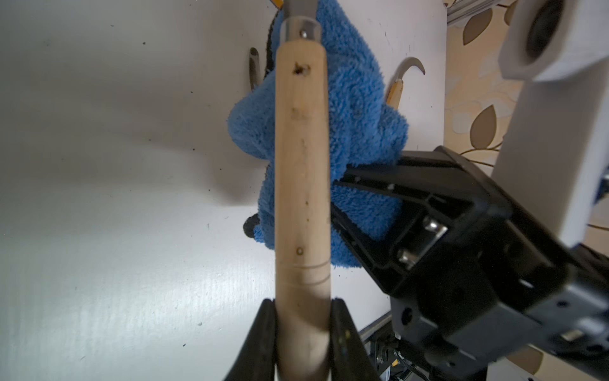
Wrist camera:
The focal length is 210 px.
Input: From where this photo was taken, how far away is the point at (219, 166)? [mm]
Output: Approximately 199 mm
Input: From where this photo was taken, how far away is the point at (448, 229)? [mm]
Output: Approximately 90 mm
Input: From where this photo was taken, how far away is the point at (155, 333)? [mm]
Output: Approximately 170 mm
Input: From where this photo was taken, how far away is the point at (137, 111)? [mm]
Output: Approximately 159 mm
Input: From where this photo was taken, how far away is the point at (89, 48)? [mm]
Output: Approximately 142 mm
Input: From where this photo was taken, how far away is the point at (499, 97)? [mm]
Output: Approximately 568 mm
